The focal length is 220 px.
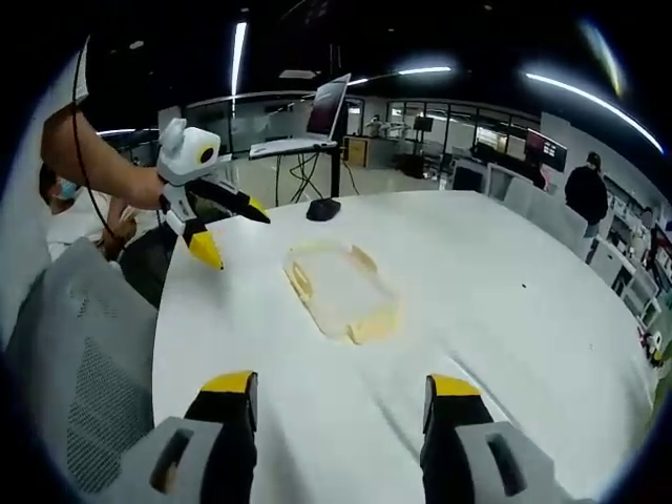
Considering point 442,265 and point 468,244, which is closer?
point 442,265

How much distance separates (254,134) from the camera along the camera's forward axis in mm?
4381

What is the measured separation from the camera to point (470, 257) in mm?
383

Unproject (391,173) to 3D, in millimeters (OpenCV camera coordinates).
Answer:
(1099, -1952, 4156)

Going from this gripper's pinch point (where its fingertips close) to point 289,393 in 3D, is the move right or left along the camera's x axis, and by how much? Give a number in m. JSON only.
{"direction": "left", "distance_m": 0.057}

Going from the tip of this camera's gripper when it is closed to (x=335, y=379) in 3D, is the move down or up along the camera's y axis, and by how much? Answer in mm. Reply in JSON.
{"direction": "down", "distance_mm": 52}

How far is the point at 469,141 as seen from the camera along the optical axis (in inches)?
147.48

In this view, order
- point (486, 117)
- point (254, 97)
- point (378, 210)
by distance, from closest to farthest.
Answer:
point (378, 210) → point (486, 117) → point (254, 97)

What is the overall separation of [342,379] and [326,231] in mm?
304

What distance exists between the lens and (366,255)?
0.309 meters

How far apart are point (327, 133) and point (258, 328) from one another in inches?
23.54

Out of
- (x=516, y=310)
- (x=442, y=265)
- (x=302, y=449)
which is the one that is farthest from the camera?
(x=442, y=265)

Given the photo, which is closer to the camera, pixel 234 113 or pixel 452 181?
pixel 452 181

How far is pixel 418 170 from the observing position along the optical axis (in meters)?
4.054

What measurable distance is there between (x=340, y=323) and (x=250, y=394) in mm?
176

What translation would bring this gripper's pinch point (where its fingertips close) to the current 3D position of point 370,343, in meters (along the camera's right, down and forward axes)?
(0.024, 0.027, 0.104)

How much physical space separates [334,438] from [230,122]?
5.960 m

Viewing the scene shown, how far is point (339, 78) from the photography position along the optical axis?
1.720ft

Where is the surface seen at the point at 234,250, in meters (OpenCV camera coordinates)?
(-0.190, -0.034, 0.377)

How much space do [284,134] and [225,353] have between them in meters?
5.595

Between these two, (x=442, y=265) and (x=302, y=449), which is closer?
(x=302, y=449)

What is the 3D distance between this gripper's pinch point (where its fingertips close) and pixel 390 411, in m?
0.093

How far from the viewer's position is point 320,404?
0.570 feet

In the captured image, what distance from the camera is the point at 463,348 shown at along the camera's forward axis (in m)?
0.221

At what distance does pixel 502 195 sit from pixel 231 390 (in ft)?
6.351

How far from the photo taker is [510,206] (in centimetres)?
75.9

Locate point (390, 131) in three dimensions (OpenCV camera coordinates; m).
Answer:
(1.236, -3.229, 4.387)
